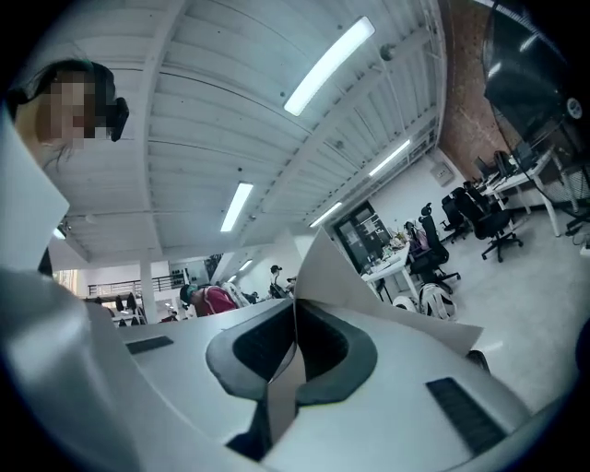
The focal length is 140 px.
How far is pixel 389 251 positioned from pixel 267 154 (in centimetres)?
291.1

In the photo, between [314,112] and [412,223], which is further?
[412,223]

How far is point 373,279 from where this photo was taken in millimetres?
1691

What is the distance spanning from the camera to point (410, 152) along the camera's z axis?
3.006 meters

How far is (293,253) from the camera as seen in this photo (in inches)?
163.30

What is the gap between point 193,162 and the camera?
1500 millimetres

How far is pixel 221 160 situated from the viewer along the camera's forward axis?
1.700 meters

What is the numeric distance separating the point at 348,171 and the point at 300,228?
2.304m

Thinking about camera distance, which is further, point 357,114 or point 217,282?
point 217,282

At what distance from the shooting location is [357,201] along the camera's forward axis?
4.755m

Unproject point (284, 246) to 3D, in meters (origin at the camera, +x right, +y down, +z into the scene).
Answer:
(-0.376, 0.497, 4.400)

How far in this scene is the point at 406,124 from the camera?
2.226 meters

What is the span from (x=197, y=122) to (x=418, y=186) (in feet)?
18.071

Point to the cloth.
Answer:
(347, 268)

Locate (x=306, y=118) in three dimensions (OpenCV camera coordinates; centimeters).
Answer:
(14.3, -156.2, 162.6)

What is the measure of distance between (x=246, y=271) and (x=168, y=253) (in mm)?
3278

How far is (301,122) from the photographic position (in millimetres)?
1656

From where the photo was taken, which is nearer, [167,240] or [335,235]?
[167,240]
